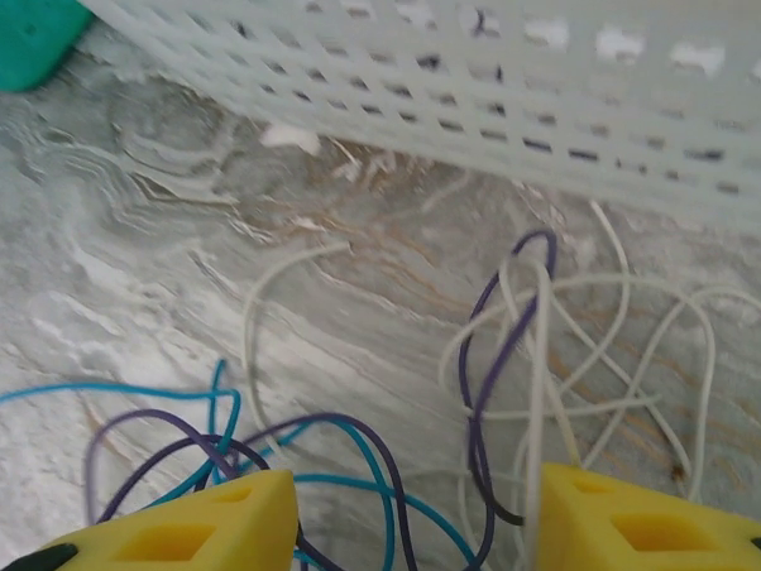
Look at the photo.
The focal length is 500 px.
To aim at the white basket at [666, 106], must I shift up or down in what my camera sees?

up

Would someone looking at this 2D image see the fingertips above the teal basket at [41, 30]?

no

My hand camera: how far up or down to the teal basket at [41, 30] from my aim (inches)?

up by 3.4

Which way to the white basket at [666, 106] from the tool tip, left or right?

right

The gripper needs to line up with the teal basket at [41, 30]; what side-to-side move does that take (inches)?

left by 5.2

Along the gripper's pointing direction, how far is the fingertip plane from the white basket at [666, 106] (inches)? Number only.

0.7

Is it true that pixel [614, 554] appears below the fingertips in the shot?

yes

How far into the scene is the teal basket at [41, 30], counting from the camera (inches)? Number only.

7.0

